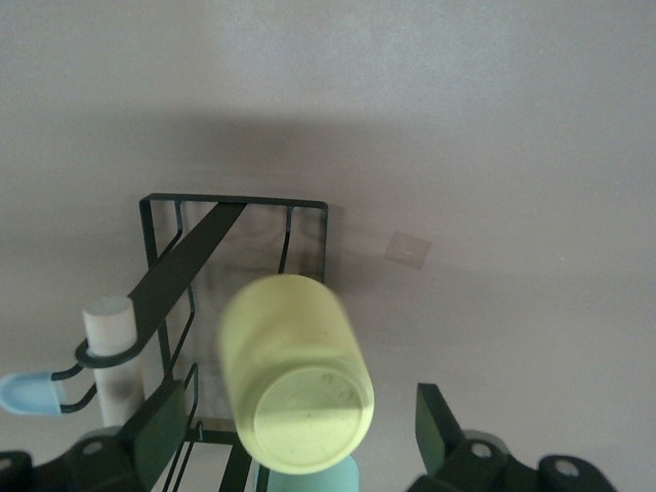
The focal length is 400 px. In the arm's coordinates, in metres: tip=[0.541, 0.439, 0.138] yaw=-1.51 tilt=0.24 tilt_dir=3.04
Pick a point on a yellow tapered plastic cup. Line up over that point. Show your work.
Yellow tapered plastic cup: pixel (297, 374)
Where the gripper would land: (304, 391)
Gap right in the picture: about -0.002 m
Gap up in the picture: about 0.009 m
Picture right, in the arm's axes = (cos(yaw), sin(yaw)) = (cos(-1.51), sin(-1.51)) = (0.061, -0.998)
Picture up, in the arm's axes = (-sin(yaw), cos(yaw)) = (0.998, 0.061)
Move = gap right * picture right + gap up * picture up = -0.002 * (0.061, -0.998) + 0.009 * (0.998, 0.061) = (0.009, 0.003) m
New position = tip + move = (0.541, 0.439) + (0.009, 0.003) = (0.550, 0.442) m
Length of the move = sqrt(0.009^2 + 0.003^2) = 0.009 m
Lined up to begin with (within 0.02 m)? 0.009 < 0.02, so yes
